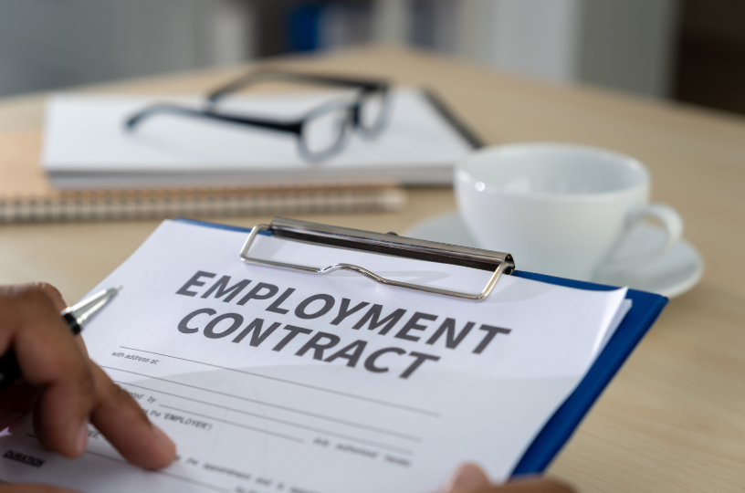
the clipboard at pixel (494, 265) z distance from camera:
47 cm.
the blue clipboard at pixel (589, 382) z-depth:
42 cm.
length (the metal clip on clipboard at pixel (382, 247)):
12 cm.
